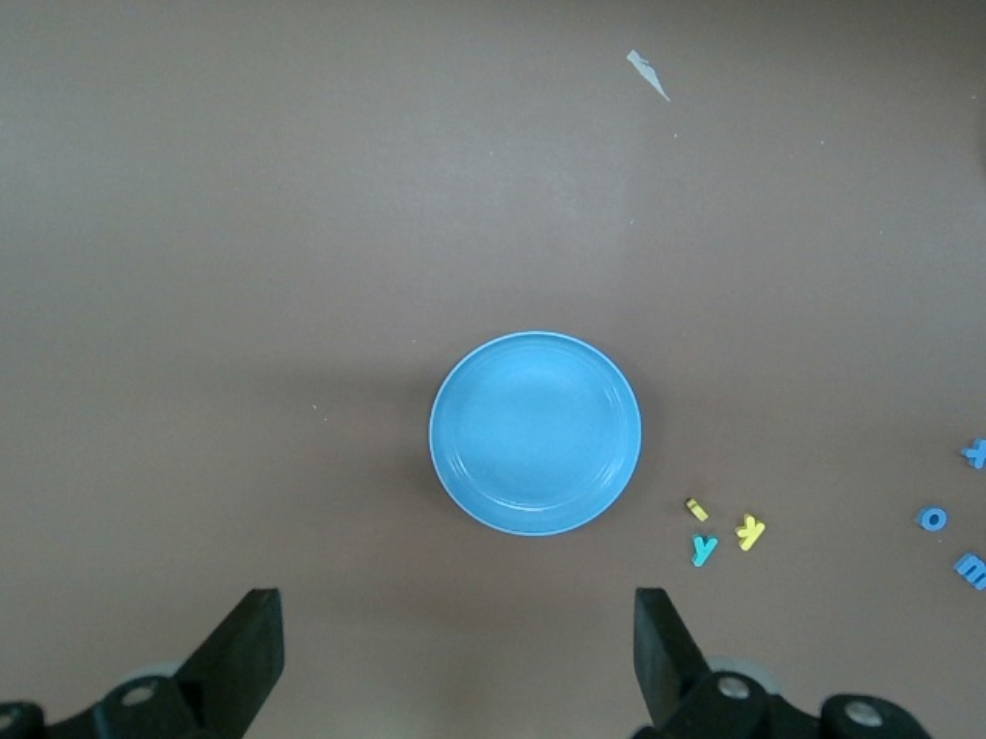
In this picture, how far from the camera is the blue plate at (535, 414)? 57.4 centimeters
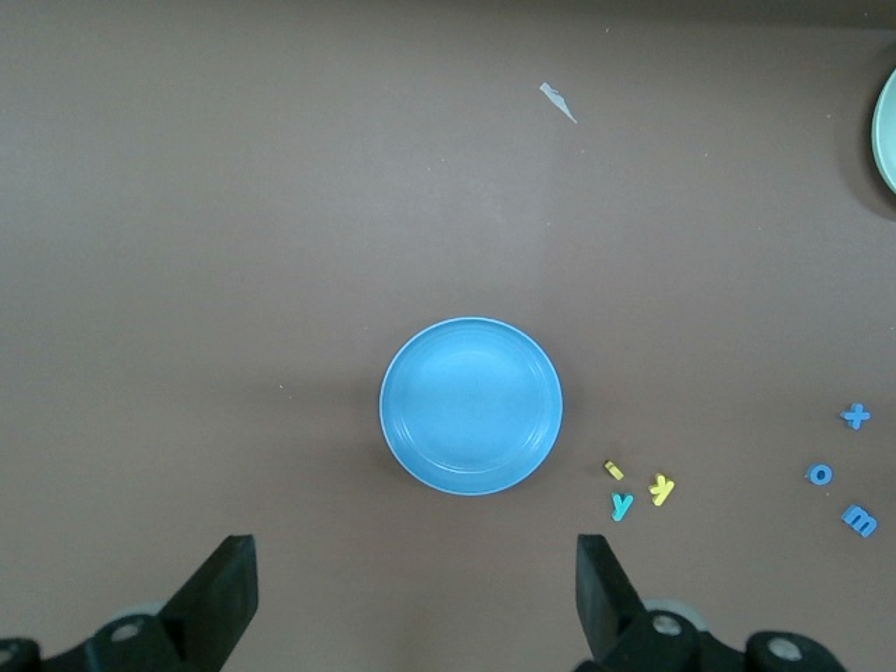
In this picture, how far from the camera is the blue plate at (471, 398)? 60.6 centimeters
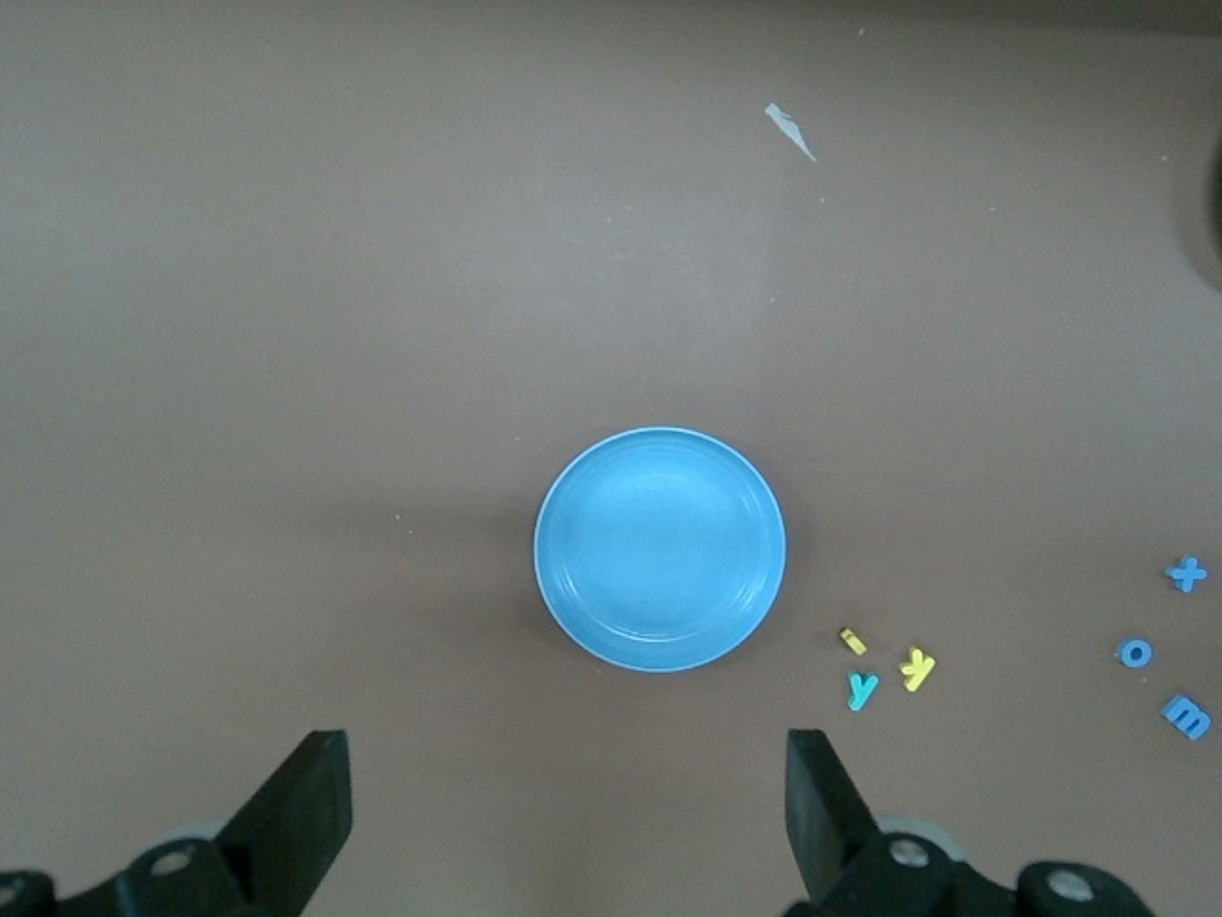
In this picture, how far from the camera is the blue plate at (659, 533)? 60.0 centimeters
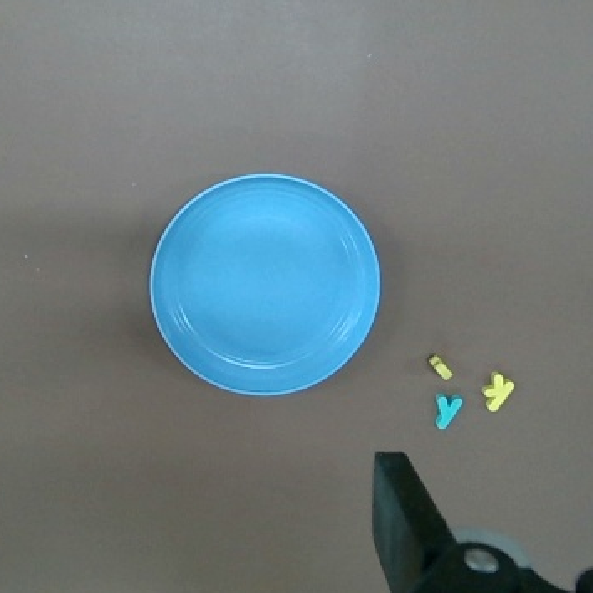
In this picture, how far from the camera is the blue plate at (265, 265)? 57.6 centimeters
